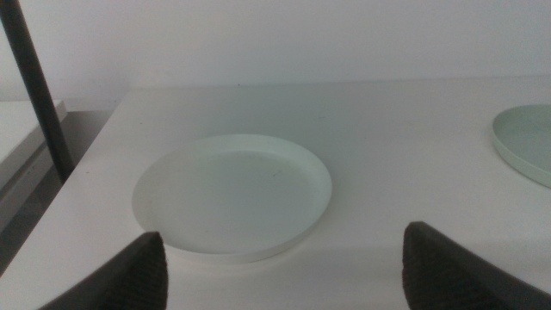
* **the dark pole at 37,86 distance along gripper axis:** 30.4 centimeters.
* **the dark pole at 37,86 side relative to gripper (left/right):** Left.
